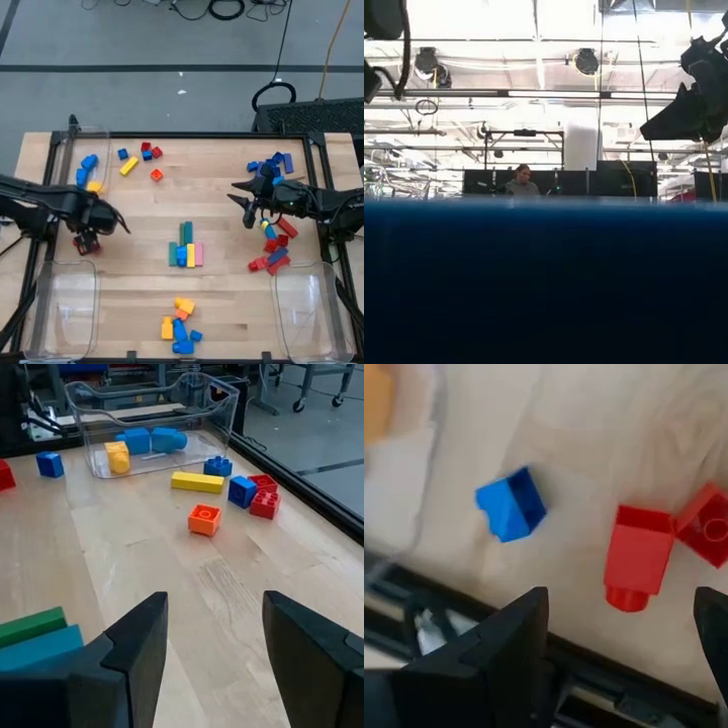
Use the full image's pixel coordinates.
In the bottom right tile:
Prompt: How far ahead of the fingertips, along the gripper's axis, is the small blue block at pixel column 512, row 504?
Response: About 7.1 cm along the axis.

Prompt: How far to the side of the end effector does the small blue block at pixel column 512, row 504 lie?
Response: It's 5.0 cm left.

